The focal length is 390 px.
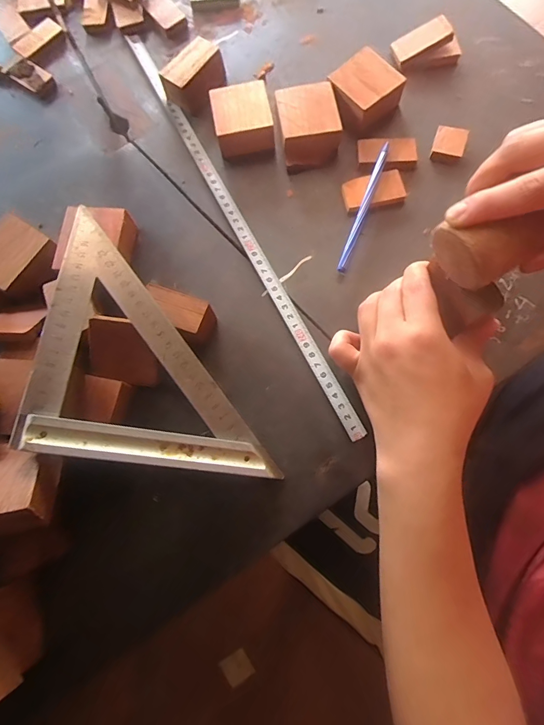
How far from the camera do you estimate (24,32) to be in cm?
43.6

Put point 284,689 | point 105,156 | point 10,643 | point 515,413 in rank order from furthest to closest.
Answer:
point 284,689 > point 515,413 > point 105,156 > point 10,643

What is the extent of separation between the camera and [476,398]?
10.07 inches

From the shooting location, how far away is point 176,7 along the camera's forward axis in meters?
0.43

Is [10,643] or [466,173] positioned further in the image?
[466,173]

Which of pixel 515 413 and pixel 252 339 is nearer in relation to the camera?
pixel 252 339

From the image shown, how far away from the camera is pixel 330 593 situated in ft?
1.37

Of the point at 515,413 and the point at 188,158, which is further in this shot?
the point at 515,413

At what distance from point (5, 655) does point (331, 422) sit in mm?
283

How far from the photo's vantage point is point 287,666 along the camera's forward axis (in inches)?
43.68

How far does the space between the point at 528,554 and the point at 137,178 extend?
19.93 inches

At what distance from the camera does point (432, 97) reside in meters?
0.40

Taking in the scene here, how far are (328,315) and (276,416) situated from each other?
0.10 meters

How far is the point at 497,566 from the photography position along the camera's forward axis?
0.36 m

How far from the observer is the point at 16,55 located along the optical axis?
42.9 centimetres

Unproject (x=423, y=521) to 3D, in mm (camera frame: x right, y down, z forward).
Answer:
(97, 102, 251)

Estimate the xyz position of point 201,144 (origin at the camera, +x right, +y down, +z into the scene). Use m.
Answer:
(-0.071, -0.221, 0.395)

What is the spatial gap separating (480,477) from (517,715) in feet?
0.69

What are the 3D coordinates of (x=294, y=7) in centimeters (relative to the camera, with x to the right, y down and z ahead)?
(2.5, -40.0, 43.9)

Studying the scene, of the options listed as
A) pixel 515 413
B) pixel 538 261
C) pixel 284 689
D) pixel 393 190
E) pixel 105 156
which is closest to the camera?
pixel 538 261

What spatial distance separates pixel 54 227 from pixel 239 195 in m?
0.18

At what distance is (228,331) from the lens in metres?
0.34

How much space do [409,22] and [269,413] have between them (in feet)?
1.46
